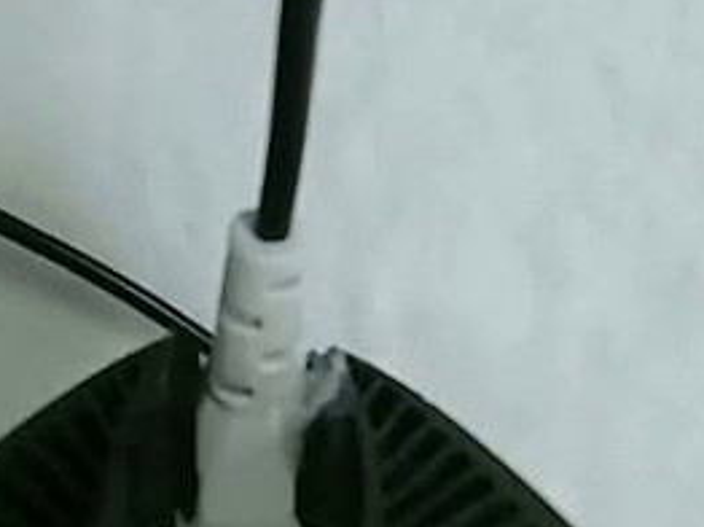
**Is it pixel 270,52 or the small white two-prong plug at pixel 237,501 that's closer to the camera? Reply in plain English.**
It's the small white two-prong plug at pixel 237,501.

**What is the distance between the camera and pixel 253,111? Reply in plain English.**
Pixel 253,111 sits about 182 mm away.

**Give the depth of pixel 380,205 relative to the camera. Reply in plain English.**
About 182 mm from the camera.

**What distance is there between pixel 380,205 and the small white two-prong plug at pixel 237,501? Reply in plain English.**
I'd say 66 mm.

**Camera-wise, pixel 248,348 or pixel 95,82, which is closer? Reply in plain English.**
Pixel 248,348 is nearer the lens.

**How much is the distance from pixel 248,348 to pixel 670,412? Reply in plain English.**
They're about 83 mm apart.

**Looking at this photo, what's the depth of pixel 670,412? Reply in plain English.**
Estimated at 179 mm.

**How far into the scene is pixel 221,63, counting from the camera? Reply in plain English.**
I'd estimate 183 mm.

